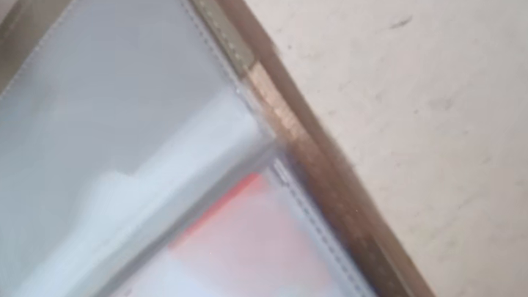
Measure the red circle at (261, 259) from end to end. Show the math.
True span ≈ 2.4 cm
Edges: (213, 207), (289, 289)
Span in pixels = √((289 − 213)² + (289 − 207)²) = 112 px
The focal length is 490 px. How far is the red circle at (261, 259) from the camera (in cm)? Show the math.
Depth = focal length × true span ÷ span in pixels = 490 × 2.4 ÷ 112 = 10.5 cm
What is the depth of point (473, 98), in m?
0.093
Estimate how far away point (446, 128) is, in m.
0.096
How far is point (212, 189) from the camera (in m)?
0.115
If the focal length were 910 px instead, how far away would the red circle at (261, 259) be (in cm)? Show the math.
Depth = focal length × true span ÷ span in pixels = 910 × 2.4 ÷ 112 = 19.5 cm
